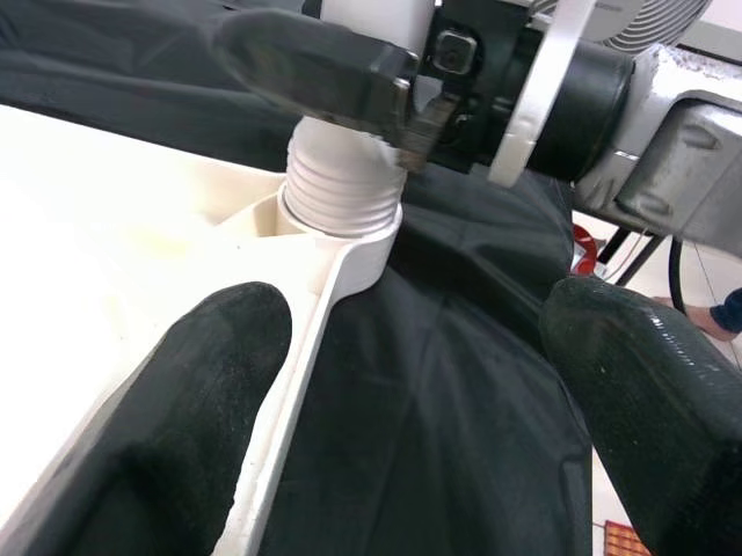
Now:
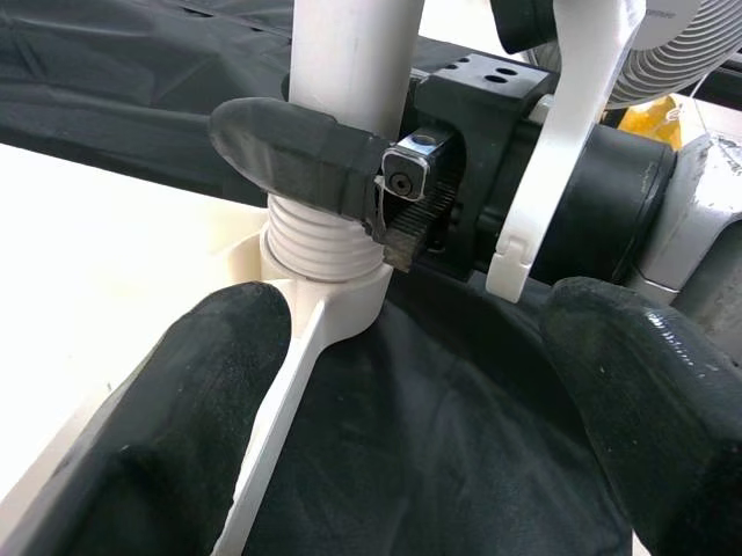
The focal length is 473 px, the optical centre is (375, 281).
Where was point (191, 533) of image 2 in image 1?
on the gripper
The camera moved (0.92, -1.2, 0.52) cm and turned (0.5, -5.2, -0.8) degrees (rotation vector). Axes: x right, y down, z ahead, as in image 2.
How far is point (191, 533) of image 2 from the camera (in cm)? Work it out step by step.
In image 1: it moves with the camera, so can't triangulate
Depth ≈ 6.3 cm
